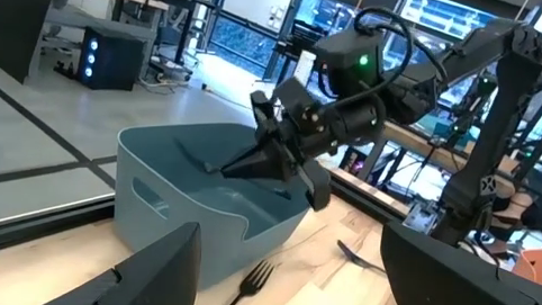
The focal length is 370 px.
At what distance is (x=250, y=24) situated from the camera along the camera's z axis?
16.184 ft

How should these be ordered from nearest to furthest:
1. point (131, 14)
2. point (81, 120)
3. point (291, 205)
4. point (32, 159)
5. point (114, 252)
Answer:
point (114, 252) < point (291, 205) < point (32, 159) < point (81, 120) < point (131, 14)

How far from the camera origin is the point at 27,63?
256.4 centimetres

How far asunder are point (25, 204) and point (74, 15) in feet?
5.97

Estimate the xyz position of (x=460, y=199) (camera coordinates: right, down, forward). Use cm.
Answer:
(34.4, 8.6, 66.5)

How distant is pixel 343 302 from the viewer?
0.46 metres

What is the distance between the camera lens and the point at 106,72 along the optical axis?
2.97 metres

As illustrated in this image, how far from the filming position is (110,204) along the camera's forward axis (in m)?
0.43

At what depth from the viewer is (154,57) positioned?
4024mm

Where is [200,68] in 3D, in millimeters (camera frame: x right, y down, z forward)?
(-895, -1064, 4664)

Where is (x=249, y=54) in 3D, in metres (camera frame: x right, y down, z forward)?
(-0.302, -1.319, 5.019)

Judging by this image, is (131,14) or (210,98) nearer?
(131,14)

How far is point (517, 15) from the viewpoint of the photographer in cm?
362.3

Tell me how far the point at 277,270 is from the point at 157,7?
11.040ft

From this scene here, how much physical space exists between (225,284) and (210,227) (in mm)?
116

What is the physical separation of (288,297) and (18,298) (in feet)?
0.91

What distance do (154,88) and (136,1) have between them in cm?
79.2

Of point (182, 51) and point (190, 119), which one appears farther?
point (182, 51)

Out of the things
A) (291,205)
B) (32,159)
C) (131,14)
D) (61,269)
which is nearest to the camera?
(61,269)

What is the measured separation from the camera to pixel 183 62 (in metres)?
4.51

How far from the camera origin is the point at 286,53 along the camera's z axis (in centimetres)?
396.7

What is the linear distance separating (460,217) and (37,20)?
2865 millimetres

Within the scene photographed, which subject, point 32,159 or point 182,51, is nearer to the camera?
point 32,159
